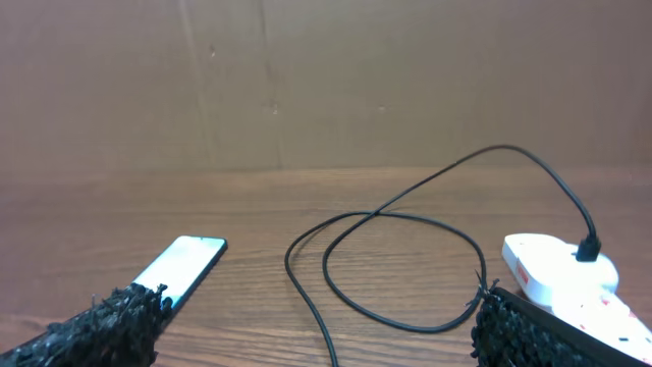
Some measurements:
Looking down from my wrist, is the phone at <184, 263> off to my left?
yes
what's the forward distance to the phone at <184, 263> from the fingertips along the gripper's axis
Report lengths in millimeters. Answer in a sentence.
In the pointing direction, the distance still to close between the jaws and the phone at <184, 263> is 249 millimeters.
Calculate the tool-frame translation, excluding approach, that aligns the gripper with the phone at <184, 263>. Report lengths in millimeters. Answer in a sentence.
Aligning the claw with the phone at <184, 263> in the gripper frame takes 169 millimeters left and 185 millimeters down.
